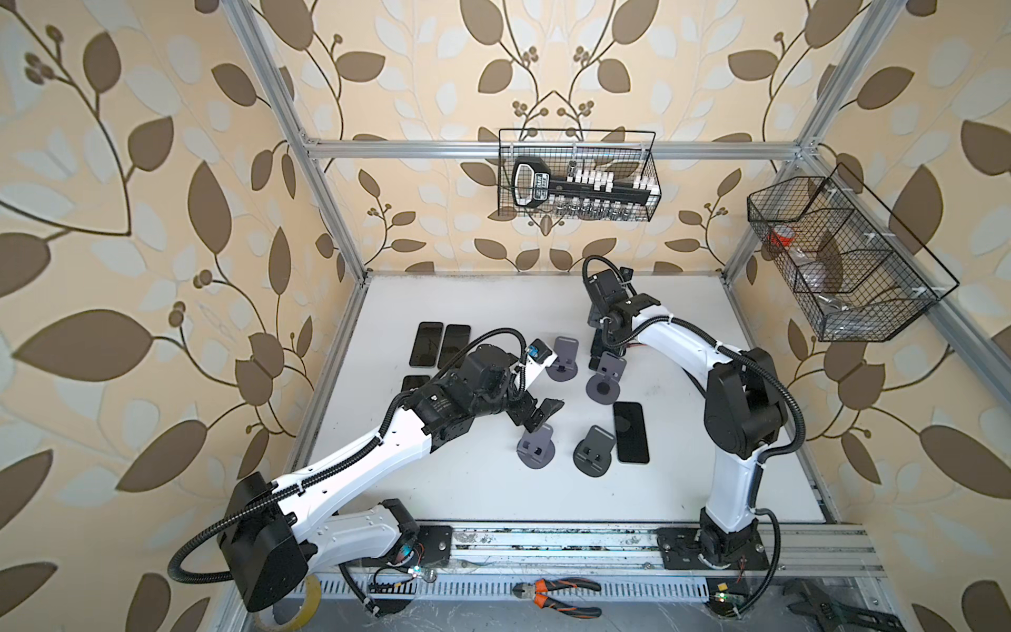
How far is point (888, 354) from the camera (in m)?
0.723
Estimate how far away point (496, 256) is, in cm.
122.1
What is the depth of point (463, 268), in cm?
125.5
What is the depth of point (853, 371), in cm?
80.7
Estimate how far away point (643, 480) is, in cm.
84.5
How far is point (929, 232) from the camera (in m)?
0.651
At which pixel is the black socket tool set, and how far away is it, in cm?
(534, 185), 86.2 cm
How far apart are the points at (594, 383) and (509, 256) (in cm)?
48.4
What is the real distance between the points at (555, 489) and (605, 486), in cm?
10.9
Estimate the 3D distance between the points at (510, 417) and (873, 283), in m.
0.713
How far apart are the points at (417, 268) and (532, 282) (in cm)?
37.4
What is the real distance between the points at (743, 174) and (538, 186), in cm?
56.2
